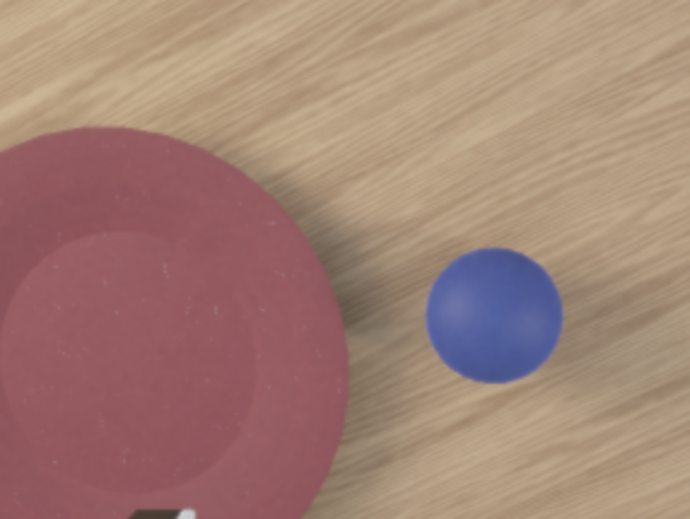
the plate seen at x=117, y=353 depth from viewpoint (cm): 41.1
the ball seen at x=493, y=315 depth from viewpoint (cm): 30.9
the spot at pixel x=145, y=165 depth from viewpoint (cm): 38.9
the spot at pixel x=27, y=189 depth from viewpoint (cm): 40.3
the spot at pixel x=295, y=158 depth from viewpoint (cm): 39.0
the spot at pixel x=671, y=416 depth from viewpoint (cm): 36.0
